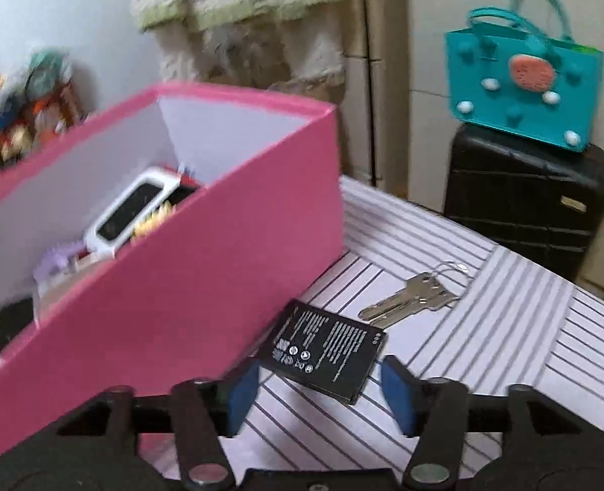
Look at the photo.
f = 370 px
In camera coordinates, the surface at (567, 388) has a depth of 6.8 inches.
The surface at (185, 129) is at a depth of 12.7 inches.
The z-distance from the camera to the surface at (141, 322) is 5.8 inches.
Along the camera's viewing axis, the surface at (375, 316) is 9.1 inches out.
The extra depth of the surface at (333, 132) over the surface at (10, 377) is 4.3 inches.
